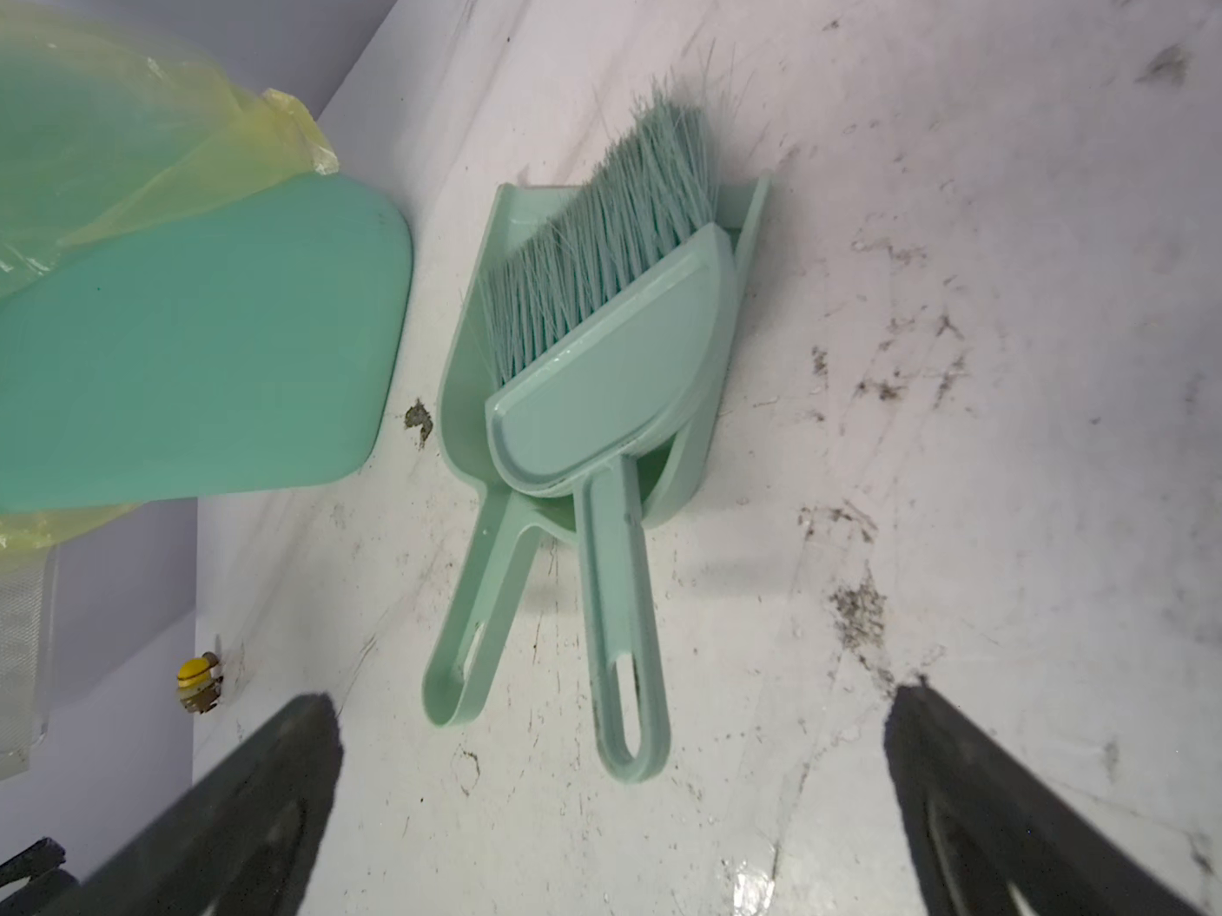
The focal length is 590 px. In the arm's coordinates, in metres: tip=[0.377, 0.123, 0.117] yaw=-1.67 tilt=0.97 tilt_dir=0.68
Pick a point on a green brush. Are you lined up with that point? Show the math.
Green brush: at (612, 299)
Spot straight below the gripper: (853, 620)
Gap right in the picture ≈ -0.066 m
Gap up in the picture ≈ 0.096 m
Picture right, in the arm's axes = (cos(yaw), sin(yaw)) = (cos(-1.67), sin(-1.67)) = (-0.099, -0.995)
Picture up, in the arm's axes = (-sin(yaw), cos(yaw)) = (0.995, -0.099)
Move = gap right · picture right + gap up · picture up = -0.066 · (-0.099, -0.995) + 0.096 · (0.995, -0.099) = (0.102, 0.056) m
New position = tip + move = (0.377, 0.123) + (0.102, 0.056) = (0.479, 0.179) m
Length of the move = √(0.102² + 0.056²) = 0.116 m
Lined up (within 0.02 m)? 0.116 ≥ 0.02, so no
